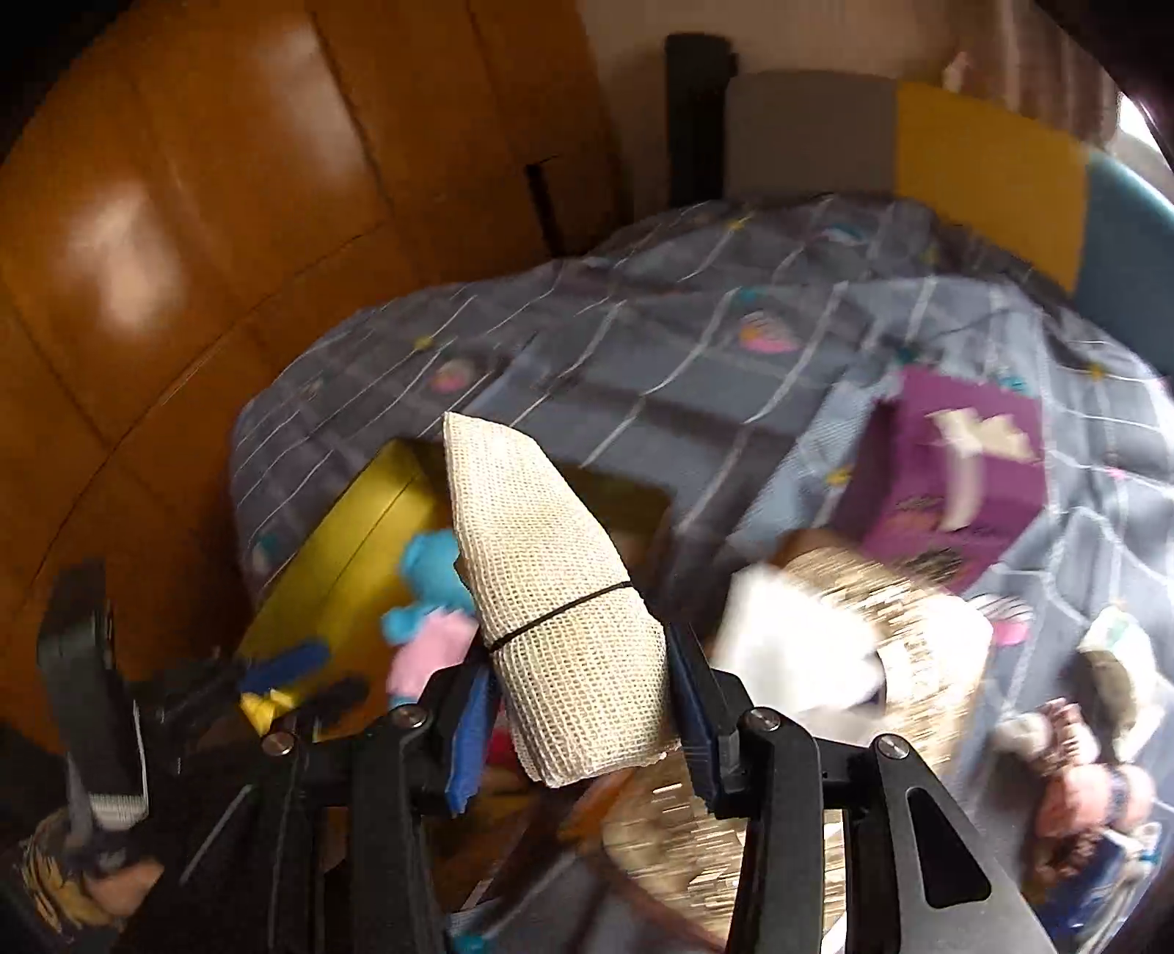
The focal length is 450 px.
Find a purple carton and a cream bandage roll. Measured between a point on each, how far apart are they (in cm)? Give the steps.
Purple carton: pixel (947, 485), depth ≈ 15.1 cm
Cream bandage roll: pixel (585, 677), depth ≈ 9.3 cm
Gap across the image ≈ 16.8 cm
Depth gap = 15.1 - 9.3 = 5.8 cm
Distance = √(gap across the image² + depth gap²) = √(16.8² + 5.8²) = 17.8 cm
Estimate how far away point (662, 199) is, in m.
1.127
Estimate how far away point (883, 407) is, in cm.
18.6
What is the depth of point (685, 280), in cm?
51.4
